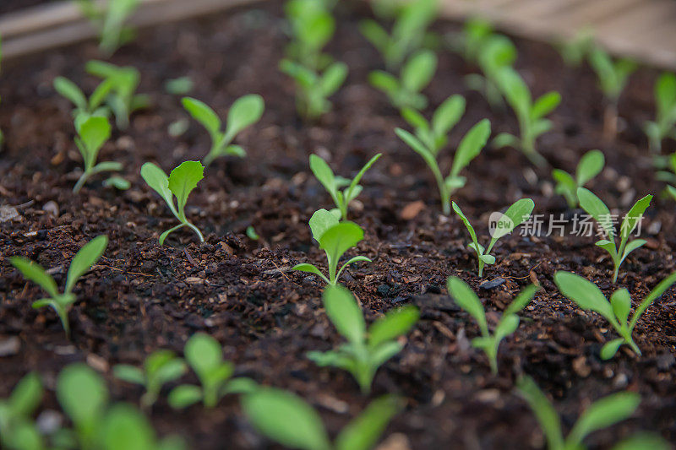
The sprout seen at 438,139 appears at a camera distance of 40.3 centimeters.
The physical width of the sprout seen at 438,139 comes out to 5.0 centimeters.
